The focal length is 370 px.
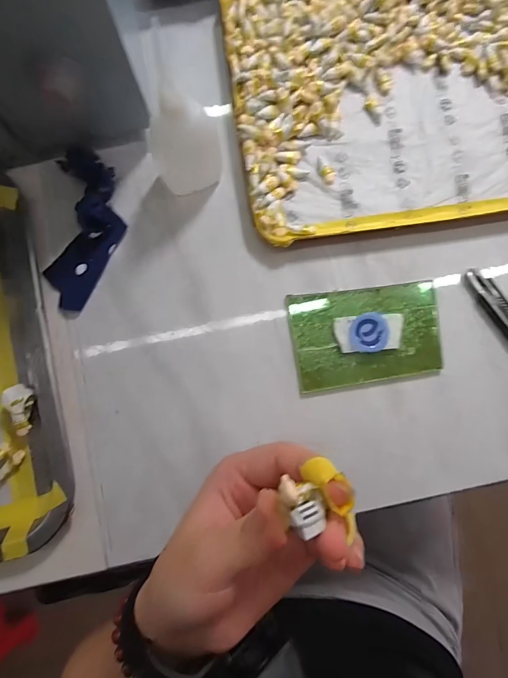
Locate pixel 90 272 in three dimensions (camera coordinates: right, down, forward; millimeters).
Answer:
(-116, -47, 258)

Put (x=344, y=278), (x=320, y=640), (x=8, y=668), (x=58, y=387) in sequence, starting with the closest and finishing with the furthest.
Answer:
(x=58, y=387), (x=344, y=278), (x=320, y=640), (x=8, y=668)

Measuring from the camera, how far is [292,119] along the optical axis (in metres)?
0.26

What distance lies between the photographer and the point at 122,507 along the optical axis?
252 millimetres

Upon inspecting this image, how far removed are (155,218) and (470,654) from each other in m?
1.47

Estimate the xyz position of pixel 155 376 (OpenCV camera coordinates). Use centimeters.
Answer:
(-6.9, 2.6, 25.6)

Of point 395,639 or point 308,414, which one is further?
point 395,639

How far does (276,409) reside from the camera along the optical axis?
9.98 inches

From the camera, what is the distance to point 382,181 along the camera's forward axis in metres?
0.27

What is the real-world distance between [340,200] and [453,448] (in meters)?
0.19

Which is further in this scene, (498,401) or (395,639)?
(395,639)

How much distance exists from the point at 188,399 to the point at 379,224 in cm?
18.6

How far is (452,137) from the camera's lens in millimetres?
268

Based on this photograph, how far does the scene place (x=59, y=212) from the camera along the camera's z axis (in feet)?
0.89

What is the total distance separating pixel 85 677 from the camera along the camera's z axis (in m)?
0.26

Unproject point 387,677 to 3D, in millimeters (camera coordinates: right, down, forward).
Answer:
(117, 297, 322)

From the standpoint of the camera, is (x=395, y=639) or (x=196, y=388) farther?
(x=395, y=639)

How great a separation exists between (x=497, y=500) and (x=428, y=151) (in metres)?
1.25

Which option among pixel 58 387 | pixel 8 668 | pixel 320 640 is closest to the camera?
pixel 58 387

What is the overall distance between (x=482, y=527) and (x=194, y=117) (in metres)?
1.40

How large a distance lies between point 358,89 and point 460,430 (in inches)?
10.21

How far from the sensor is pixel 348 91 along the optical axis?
27.3 cm

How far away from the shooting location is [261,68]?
261mm
